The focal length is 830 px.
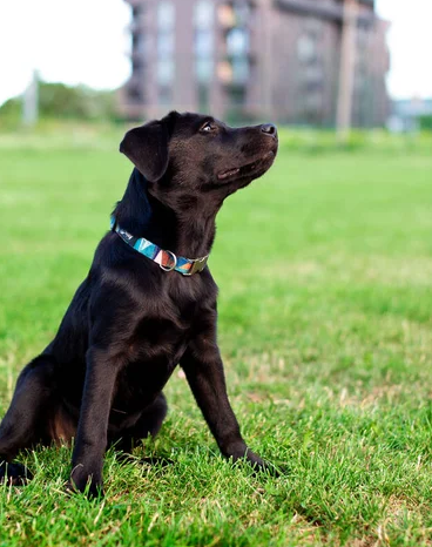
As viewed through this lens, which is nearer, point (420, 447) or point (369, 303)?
point (420, 447)

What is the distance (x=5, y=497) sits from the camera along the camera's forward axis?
2.63 m

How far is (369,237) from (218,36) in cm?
5214

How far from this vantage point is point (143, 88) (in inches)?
2474

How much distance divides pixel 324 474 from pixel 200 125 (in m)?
1.33

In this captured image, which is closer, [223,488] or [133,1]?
[223,488]

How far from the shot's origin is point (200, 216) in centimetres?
302

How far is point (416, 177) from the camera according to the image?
2114 centimetres

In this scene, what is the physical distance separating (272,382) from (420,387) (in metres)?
0.75

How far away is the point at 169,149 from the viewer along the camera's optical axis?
3.04 metres

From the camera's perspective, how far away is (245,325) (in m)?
5.73

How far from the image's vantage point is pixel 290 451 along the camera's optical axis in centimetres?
318

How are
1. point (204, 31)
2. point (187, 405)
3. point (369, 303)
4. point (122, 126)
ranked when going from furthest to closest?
point (204, 31) > point (122, 126) > point (369, 303) > point (187, 405)

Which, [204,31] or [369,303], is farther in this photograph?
[204,31]

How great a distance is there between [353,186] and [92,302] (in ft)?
52.9

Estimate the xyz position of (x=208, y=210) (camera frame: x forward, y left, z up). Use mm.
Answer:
(3034, 28, 230)

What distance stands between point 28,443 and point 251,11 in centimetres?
5982

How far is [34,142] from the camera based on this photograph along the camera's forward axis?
31392 mm

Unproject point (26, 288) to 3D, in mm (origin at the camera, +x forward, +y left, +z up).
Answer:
(6754, 1547, -120)

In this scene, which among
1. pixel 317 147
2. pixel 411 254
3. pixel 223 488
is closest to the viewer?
pixel 223 488

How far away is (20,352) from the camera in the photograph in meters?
4.87

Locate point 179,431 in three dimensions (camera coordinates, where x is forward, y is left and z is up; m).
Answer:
(3.49, 0.15, -0.66)

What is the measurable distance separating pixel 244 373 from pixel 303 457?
1.49 meters
